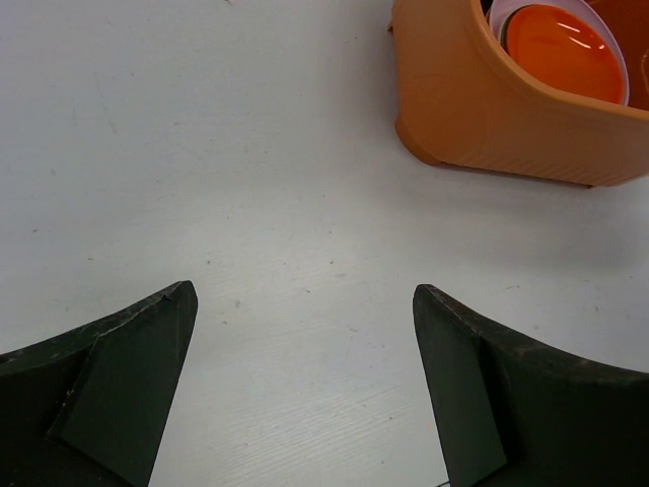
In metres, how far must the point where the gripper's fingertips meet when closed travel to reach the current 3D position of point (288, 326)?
0.217

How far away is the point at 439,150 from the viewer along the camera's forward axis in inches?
16.29

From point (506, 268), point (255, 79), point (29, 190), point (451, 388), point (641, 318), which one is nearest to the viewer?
point (451, 388)

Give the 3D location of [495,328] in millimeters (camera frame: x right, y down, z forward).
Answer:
(44, 20, 98)

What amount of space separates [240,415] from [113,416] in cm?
25.6

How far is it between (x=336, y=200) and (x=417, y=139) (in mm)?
111

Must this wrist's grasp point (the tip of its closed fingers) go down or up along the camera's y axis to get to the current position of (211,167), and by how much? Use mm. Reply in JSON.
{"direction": "up", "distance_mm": 91}

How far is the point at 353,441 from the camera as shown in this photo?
34.9 cm

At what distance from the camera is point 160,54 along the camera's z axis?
0.389 metres

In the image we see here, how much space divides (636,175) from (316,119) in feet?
1.245

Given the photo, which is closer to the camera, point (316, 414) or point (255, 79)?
point (316, 414)

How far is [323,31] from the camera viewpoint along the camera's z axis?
457 millimetres

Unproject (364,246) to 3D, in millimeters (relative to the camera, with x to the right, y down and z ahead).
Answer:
(48, -1, 402)

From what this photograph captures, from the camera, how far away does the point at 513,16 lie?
43.0 cm

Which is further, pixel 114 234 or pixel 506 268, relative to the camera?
pixel 506 268

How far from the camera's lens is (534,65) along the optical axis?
1.436ft

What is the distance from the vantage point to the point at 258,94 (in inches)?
16.12

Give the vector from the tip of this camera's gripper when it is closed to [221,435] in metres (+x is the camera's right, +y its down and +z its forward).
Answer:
(-0.072, 0.135, 0.170)

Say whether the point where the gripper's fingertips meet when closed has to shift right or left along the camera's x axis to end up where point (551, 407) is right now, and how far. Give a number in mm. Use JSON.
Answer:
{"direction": "right", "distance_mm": 41}

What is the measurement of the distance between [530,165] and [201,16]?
0.387m

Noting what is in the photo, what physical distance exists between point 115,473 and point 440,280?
1.217 feet

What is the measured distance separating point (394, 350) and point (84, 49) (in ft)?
1.333

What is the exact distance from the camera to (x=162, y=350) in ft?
0.395

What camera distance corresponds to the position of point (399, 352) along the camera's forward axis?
38.1cm

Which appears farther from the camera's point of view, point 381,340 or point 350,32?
point 350,32

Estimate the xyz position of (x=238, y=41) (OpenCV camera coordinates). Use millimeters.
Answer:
(-83, -219, 420)

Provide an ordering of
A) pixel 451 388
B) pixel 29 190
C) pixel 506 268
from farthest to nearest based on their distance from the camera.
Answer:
pixel 506 268 → pixel 29 190 → pixel 451 388
